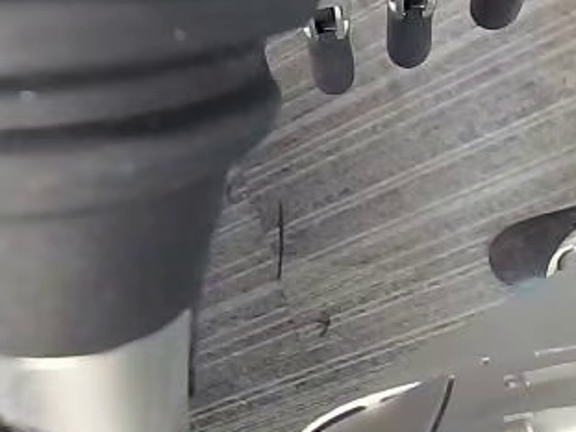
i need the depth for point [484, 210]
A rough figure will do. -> 21 inches
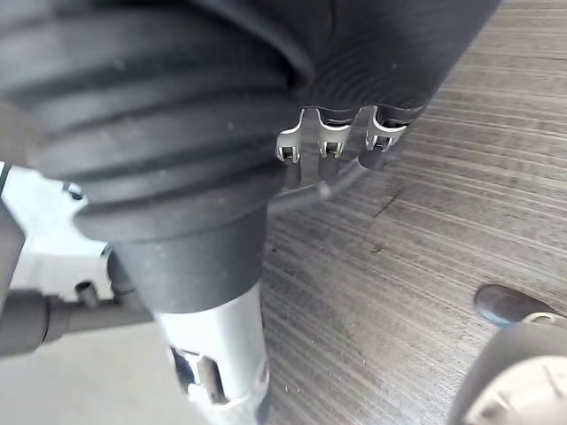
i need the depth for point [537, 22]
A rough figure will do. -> 18 inches
